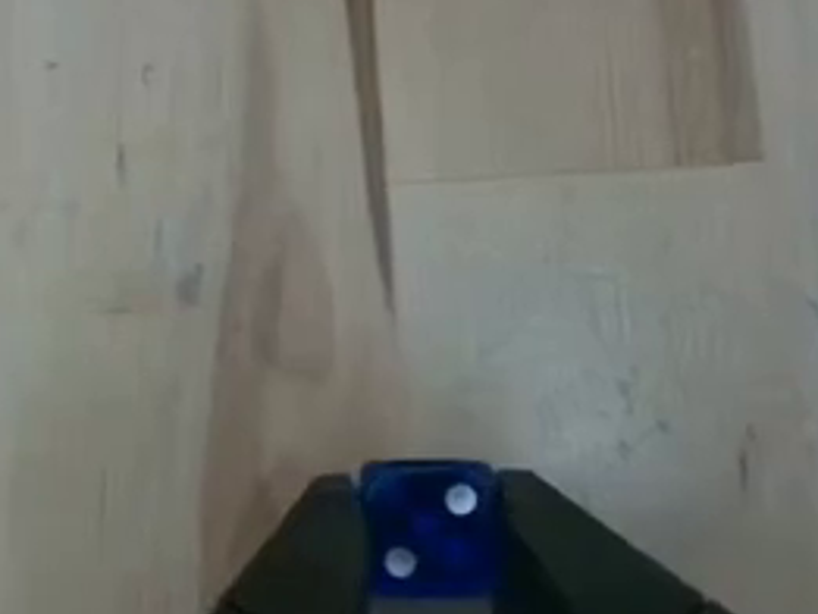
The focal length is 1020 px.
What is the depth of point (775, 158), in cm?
11.4
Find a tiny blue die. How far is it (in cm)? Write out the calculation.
Pixel: (421, 534)
Edge pixels: (427, 462), (427, 599)
Size in the image = 599 - 462 = 137 px
Real size: about 1.4 cm
Distance = focal length * real size / size in the image = 1020 * 1.4 / 137 = 10.4 cm
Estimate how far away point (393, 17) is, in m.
0.118
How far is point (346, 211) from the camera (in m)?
0.115
